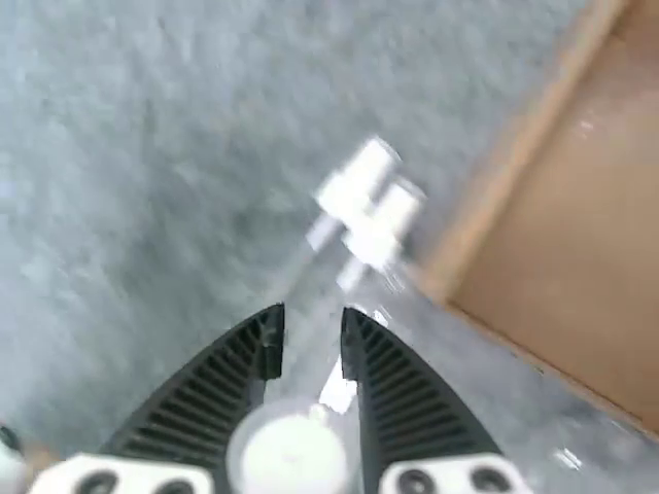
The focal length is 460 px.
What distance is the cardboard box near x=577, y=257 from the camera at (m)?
Estimated at 0.235 meters.
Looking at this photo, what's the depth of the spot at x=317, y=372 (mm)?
It's about 238 millimeters away.
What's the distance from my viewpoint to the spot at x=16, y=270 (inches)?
That's 9.4 inches.
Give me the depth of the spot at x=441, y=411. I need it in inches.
Somewhere near 3.7 inches.
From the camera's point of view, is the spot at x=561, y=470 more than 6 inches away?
Yes
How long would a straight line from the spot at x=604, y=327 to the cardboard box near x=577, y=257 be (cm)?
Roughly 3.9 centimeters.
